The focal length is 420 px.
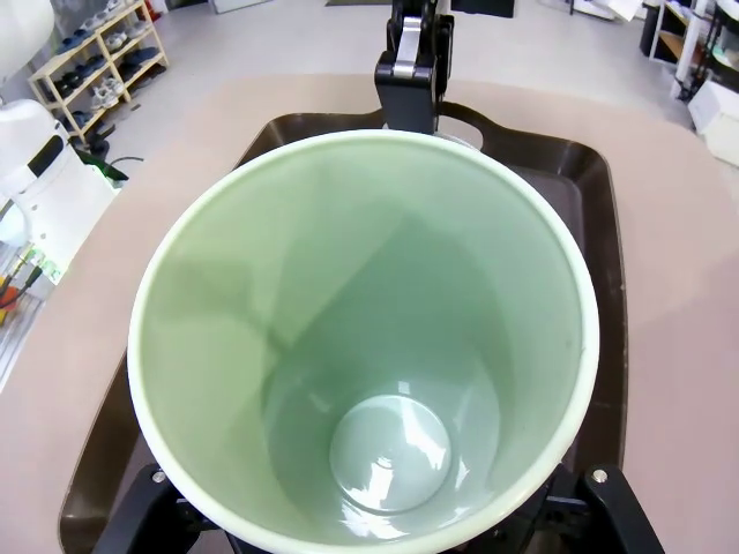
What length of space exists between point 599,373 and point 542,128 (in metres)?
0.243

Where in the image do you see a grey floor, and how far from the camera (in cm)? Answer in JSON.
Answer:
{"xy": [289, 42], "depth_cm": 250.3}

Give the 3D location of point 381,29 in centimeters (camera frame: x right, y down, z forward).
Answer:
(4.9, -172.9, 244.8)

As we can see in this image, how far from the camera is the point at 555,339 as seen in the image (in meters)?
0.091

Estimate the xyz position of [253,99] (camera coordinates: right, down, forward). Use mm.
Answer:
(-138, -213, 431)

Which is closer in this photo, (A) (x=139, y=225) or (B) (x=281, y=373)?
(B) (x=281, y=373)

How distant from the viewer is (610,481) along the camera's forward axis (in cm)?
8.4

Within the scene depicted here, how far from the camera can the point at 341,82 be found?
1.404ft

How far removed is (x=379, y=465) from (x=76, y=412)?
23.1 cm

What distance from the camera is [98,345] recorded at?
10.61 inches

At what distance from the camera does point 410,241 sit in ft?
0.406

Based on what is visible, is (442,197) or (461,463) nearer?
(442,197)

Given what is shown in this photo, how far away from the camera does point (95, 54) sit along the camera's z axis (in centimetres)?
211.5

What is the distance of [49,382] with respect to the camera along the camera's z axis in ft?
0.836

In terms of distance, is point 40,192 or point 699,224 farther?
point 40,192

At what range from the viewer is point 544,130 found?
347 mm

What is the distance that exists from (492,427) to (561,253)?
0.069 metres

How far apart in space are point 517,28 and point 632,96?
97.2cm
